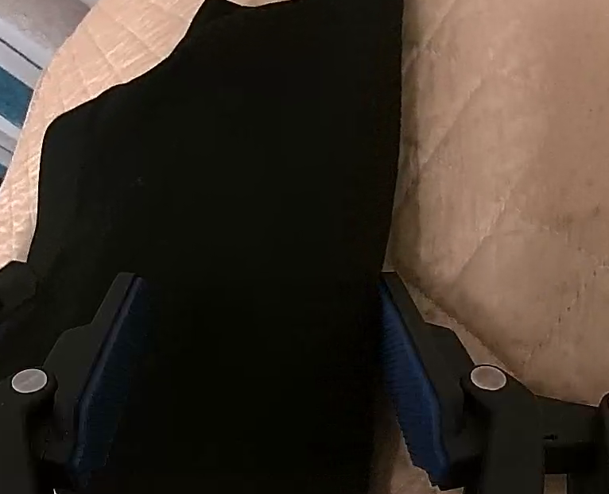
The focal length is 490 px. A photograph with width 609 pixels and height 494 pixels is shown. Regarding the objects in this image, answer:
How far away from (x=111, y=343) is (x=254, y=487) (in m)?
0.055

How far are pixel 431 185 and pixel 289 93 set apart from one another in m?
0.067

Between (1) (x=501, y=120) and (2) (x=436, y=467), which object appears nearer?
(2) (x=436, y=467)

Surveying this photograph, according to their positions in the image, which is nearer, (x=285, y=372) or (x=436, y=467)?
(x=436, y=467)

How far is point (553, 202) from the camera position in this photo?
0.298ft

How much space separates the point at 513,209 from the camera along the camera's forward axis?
3.79 inches

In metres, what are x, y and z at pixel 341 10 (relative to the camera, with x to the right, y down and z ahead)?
(0.014, -0.082, 0.157)

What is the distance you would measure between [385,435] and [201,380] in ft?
0.184

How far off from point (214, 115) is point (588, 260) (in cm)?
14.1

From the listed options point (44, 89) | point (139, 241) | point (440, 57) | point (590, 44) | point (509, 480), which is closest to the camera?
point (509, 480)

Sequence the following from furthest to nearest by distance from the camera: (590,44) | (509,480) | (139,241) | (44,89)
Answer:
1. (44,89)
2. (139,241)
3. (590,44)
4. (509,480)

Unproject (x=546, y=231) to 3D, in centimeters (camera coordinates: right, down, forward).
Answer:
(4.9, -0.1, 9.0)

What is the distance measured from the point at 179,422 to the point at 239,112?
0.352ft

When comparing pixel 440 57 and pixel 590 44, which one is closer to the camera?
pixel 590 44

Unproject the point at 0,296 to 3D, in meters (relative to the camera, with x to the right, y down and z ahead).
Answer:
(-0.113, 0.023, 0.158)

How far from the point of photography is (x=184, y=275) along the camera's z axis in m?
0.152

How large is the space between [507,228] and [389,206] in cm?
3.2

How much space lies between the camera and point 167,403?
0.135m

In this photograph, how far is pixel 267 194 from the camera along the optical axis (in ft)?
0.473

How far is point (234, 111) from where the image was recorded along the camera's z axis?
0.560 ft

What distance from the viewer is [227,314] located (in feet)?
0.448

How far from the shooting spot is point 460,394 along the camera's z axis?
0.079 metres

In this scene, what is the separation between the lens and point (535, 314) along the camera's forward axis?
3.37 inches
